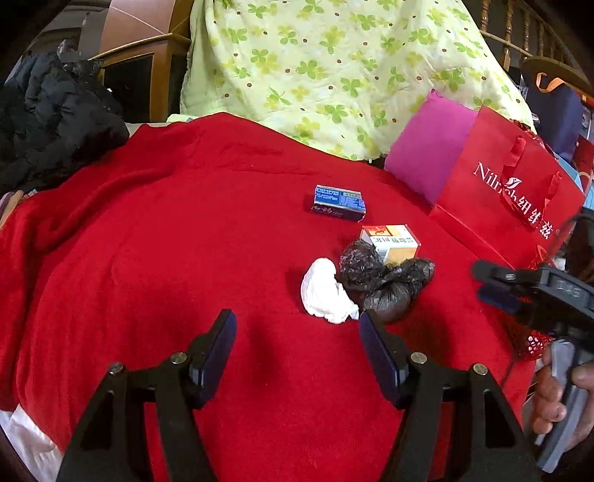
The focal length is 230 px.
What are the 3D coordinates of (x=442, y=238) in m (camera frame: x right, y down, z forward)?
(0.331, -0.036, 0.443)

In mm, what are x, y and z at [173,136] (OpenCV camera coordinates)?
(-317, -303, 467)

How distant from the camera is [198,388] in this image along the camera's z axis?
0.212ft

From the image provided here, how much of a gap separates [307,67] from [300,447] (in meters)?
1.128

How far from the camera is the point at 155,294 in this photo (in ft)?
0.744

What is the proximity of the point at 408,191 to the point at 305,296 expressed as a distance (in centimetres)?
56.2

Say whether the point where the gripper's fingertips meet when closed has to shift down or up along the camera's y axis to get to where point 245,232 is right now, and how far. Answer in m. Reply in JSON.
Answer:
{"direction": "up", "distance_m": 0.068}

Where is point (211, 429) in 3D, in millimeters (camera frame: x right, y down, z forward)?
(-73, 151, 143)

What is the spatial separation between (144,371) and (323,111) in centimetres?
99.8

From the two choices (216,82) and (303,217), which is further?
(216,82)

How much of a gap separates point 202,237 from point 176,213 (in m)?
0.088

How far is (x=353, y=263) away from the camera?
27.5 cm

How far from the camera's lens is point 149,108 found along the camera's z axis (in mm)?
641

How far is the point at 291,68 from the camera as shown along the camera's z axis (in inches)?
28.47

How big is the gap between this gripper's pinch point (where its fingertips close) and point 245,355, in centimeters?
10.8

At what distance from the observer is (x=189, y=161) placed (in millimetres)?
487

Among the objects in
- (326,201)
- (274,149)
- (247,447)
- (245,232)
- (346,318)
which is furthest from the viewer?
(274,149)

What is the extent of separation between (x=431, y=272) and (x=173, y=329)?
12.23 inches

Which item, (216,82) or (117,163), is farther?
(216,82)

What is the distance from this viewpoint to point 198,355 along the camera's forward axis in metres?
0.076

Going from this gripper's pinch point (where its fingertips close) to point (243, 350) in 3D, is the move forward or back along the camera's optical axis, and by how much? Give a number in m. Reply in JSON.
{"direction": "forward", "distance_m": 0.076}

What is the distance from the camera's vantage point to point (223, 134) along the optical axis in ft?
1.776

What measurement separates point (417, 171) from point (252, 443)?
74.2 centimetres

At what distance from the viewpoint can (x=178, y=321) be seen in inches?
8.34

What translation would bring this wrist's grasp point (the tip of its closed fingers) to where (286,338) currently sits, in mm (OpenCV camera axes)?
(-11, 51, 94)

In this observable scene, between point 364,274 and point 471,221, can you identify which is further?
point 471,221

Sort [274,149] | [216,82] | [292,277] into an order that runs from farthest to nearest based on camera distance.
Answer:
[216,82], [274,149], [292,277]
